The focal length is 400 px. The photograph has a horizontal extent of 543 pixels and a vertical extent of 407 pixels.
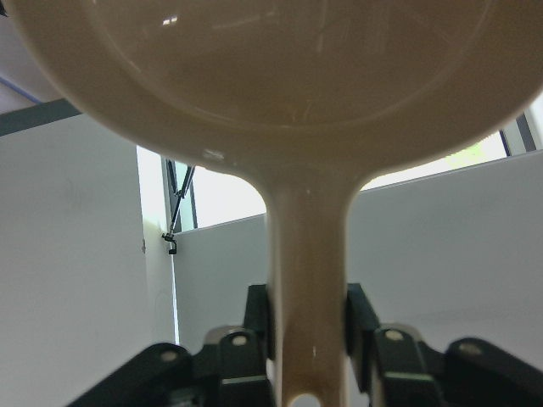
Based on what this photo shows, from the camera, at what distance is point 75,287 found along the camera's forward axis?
183.5cm

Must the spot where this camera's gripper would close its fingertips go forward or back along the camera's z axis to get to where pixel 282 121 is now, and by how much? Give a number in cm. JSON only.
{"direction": "forward", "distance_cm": 3.2}

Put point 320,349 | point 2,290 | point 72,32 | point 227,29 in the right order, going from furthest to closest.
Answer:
1. point 2,290
2. point 227,29
3. point 72,32
4. point 320,349

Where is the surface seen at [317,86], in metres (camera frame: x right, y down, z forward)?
(0.019, -0.056, 0.191)

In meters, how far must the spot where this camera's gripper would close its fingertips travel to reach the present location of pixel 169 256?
1.997

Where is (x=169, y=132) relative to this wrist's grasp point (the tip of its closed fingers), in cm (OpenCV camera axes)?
(-5.5, -6.7, 0.0)

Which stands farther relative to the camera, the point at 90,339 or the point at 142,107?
the point at 90,339

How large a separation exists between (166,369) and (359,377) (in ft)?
0.199

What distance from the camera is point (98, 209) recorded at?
72.82 inches

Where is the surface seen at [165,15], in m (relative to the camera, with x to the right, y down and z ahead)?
(-0.051, -0.085, 0.179)

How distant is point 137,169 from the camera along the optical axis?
182.3 cm

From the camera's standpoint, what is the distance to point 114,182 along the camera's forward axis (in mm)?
1844

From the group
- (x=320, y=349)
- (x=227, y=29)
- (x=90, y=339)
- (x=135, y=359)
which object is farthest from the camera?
(x=90, y=339)

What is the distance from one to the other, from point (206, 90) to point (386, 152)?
8.8 cm

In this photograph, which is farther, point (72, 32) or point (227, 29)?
point (227, 29)

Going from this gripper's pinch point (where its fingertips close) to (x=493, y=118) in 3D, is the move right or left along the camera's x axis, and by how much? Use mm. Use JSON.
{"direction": "right", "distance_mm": 73}

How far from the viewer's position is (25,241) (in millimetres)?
1927

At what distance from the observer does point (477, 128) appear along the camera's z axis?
0.156 meters

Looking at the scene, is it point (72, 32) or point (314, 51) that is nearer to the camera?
point (72, 32)

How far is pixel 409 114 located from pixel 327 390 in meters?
0.124

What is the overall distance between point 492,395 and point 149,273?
74.65 inches

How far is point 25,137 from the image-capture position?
200.7cm

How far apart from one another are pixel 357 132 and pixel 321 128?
1.7cm

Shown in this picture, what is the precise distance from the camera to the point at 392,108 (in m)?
0.190

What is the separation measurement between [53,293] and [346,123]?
6.704ft

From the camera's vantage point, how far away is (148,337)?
5.648ft

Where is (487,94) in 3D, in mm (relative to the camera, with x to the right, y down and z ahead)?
(88, -45, 166)
